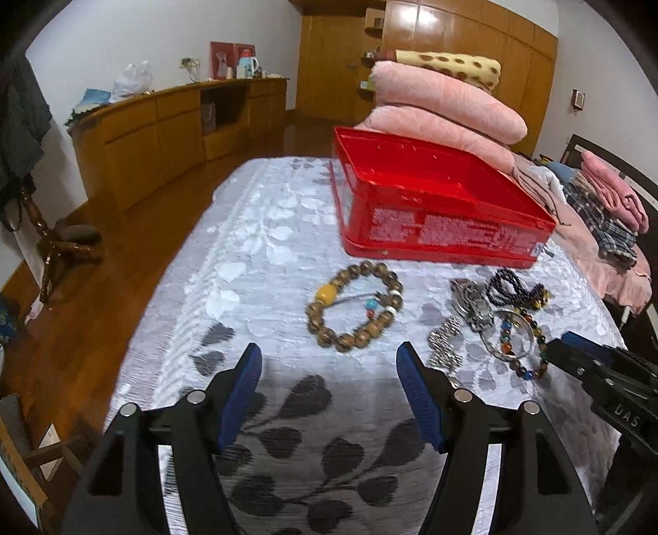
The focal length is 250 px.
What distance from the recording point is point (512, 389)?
13.4 centimetres

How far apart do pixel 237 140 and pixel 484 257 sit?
206.5cm

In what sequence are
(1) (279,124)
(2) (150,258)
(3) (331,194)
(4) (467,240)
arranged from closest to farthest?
(4) (467,240)
(3) (331,194)
(2) (150,258)
(1) (279,124)

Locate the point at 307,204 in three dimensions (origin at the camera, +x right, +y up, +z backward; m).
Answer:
(-0.024, 0.085, -0.275)

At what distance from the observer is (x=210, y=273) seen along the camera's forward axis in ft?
0.601

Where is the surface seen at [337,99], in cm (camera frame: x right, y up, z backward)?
(12.4, 266.1, -302.6)

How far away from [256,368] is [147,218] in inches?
55.92

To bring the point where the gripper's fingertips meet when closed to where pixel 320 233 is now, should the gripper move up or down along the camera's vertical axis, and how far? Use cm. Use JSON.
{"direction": "up", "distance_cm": 7.8}

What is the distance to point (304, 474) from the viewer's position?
0.096 m

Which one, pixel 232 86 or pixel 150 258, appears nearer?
pixel 150 258

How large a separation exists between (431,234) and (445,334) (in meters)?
0.086

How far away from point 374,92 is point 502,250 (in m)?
3.679

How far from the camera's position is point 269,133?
2.215m

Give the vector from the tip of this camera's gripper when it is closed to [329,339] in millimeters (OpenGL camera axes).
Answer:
(0, 0, -17)

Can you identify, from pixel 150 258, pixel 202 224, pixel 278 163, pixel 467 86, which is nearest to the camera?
pixel 202 224

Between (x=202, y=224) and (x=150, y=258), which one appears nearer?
(x=202, y=224)

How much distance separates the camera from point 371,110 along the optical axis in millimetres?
2988

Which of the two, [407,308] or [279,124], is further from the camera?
[279,124]

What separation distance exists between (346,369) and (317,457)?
0.055 meters

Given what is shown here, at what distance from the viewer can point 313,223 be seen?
24.7cm

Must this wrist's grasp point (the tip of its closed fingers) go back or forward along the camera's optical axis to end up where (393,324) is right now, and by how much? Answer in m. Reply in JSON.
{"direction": "forward", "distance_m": 0.038}

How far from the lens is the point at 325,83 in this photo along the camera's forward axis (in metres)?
2.906

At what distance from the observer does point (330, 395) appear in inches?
5.09

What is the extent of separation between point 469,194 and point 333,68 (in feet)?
12.248

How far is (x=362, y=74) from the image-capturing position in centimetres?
264.4

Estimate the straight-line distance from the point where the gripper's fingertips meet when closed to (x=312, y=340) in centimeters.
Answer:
2.6

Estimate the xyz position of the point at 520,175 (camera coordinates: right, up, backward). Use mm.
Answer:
(783, 429, -746)
